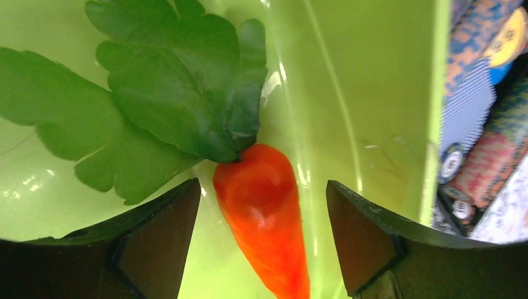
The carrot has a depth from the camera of 0.14 metres.
